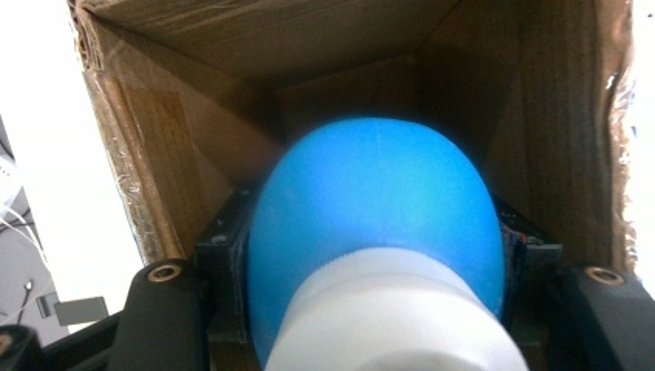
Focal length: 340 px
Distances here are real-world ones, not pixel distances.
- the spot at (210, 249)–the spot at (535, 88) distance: 87 millimetres
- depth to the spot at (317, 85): 209 millimetres
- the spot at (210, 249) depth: 70 millimetres
